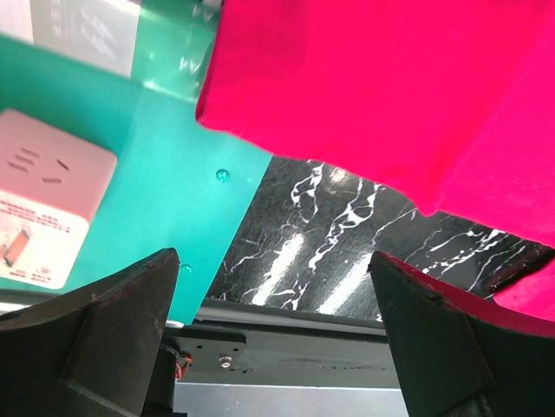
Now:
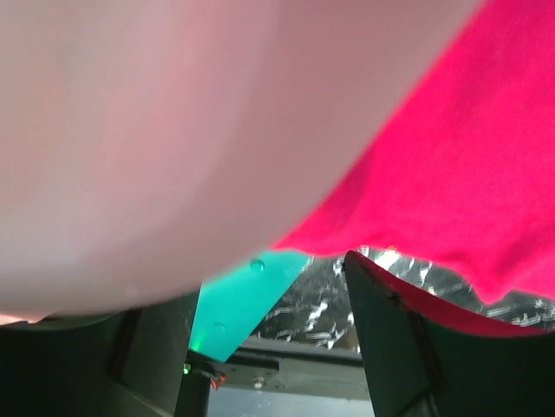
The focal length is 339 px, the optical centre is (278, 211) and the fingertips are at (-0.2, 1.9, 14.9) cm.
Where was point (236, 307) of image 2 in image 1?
[202, 238]
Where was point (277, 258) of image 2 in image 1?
[240, 163]
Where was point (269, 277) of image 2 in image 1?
[234, 188]
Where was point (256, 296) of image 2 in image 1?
[221, 218]
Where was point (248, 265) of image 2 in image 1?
[214, 176]
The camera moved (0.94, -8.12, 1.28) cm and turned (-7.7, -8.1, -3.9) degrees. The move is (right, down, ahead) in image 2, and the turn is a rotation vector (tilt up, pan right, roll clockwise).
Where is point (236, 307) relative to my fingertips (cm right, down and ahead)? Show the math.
Match in image 1: (202, 238)
Lens distortion: small
With the camera's turn undone = (202, 238) rotated by (7.7, 8.1, 3.9) degrees = (251, 189)
Parallax in y = 189 - 307 = -118 px
Pixels from centre = 189 - 211 = -22 px
Depth = (focal length * move down - pixels from centre * move ahead) / parallax = (339 * (-8.12) - (-22) * 1.28) / (-118) = (-2752.68 - (-28.16)) / (-118) = -2724.52 / (-118) = 23.1 cm
Right of the camera = (x - centre x) * depth / focal length = (236 - 278) * 23.1 / 339 = -2.9 cm
Down from the camera = (y - centre y) * depth / focal length = (307 - 211) * 23.1 / 339 = 6.5 cm
From the fingertips = (right, down, depth) - fingertips = (-2.9, 6.5, 23.1) - (-0.2, 1.9, 14.9) = (-2.7, 4.6, 8.2) cm
Between the fingers? no
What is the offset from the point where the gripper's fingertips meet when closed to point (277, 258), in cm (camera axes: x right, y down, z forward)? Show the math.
Match in image 1: (240, 163)
Lens distortion: small
With the camera's turn undone = (240, 163) rotated by (7.7, 8.1, 3.9) degrees = (293, 115)
Parallax in y = 115 - 258 = -143 px
Pixels from centre = 115 - 211 = -96 px
Depth = (focal length * move down - pixels from centre * move ahead) / parallax = (339 * (-8.12) - (-96) * 1.28) / (-143) = (-2752.68 - (-122.88)) / (-143) = -2629.8 / (-143) = 18.4 cm
Right of the camera = (x - centre x) * depth / focal length = (277 - 278) * 18.4 / 339 = -0.1 cm
Down from the camera = (y - centre y) * depth / focal length = (258 - 211) * 18.4 / 339 = 2.6 cm
From the fingertips = (right, down, depth) - fingertips = (-0.1, 2.6, 18.4) - (-0.2, 1.9, 14.9) = (0.1, 0.7, 3.5) cm
Between the fingers? no
